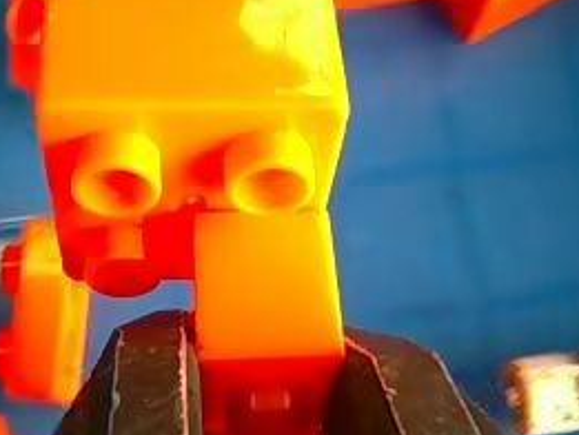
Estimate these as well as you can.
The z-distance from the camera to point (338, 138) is 9.6 centimeters.
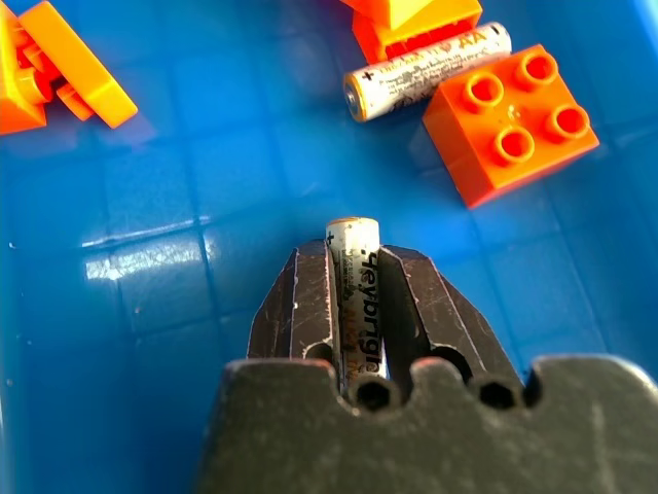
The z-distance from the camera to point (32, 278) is 10.2 centimeters.
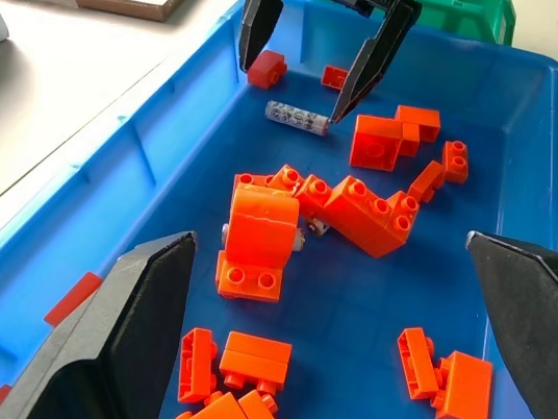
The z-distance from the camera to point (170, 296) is 8.2 centimeters.
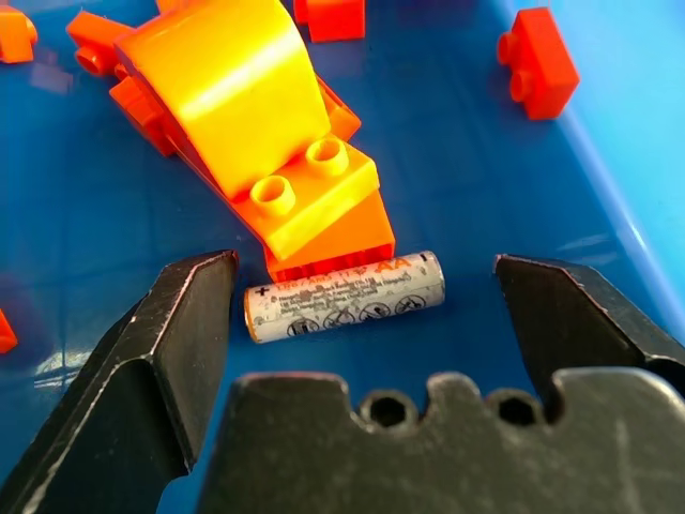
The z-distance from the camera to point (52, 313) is 10.8 centimeters.
